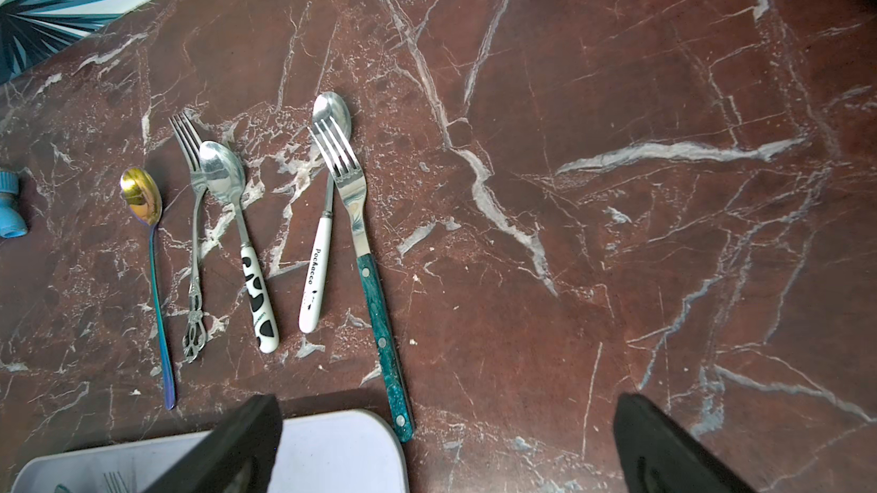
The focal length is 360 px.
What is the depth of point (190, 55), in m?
0.381
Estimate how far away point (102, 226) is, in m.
0.370
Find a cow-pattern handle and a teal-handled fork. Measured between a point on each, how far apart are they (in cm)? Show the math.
Cow-pattern handle: at (266, 331), depth ≈ 26.9 cm
Teal-handled fork: at (337, 153), depth ≈ 28.6 cm
Difference across the image ≈ 13.6 cm
Depth difference = 28.6 - 26.9 = 1.7 cm
Straight-line distance = √(difference across the image² + depth difference²) = √(13.6² + 1.7²) = 13.7 cm
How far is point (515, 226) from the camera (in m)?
0.239
